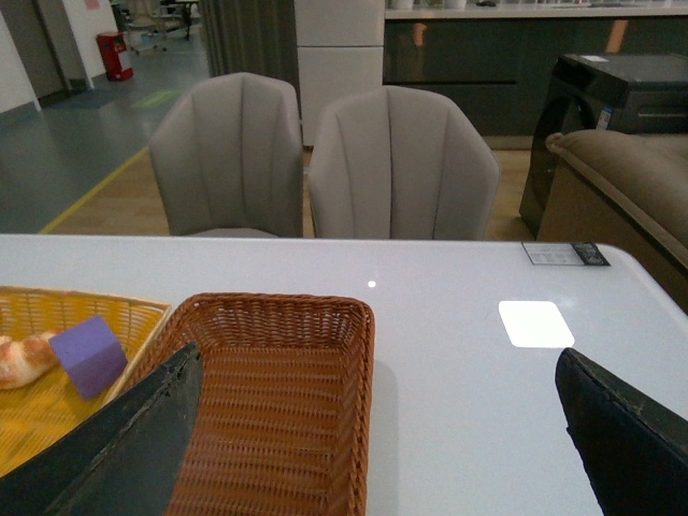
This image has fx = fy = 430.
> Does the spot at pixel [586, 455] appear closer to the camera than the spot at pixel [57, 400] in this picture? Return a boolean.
true
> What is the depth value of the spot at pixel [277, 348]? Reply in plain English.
Around 539 mm.
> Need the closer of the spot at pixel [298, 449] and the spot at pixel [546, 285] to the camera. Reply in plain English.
That would be the spot at pixel [298, 449].
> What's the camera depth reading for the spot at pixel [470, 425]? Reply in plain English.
Approximately 472 mm.
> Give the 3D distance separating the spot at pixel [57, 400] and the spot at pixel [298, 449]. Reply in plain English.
I get 289 mm.
